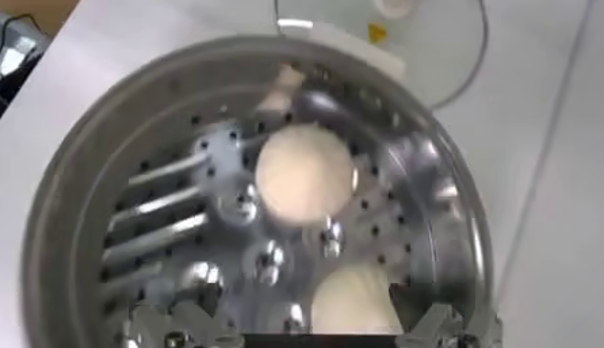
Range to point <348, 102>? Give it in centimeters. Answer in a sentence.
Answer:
In this image, the depth of point <348, 102> is roughly 36.3 centimeters.
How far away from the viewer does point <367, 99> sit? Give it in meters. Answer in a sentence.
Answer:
From the lens, point <367, 99> is about 0.346 meters away.
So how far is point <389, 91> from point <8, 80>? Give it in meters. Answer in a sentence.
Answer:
The Euclidean distance from point <389, 91> to point <8, 80> measures 0.923 meters.
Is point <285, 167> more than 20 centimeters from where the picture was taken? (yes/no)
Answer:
yes
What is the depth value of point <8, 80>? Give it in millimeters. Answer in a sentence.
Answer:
Measured from the camera, point <8, 80> is 928 millimeters away.
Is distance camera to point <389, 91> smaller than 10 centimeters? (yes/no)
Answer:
no
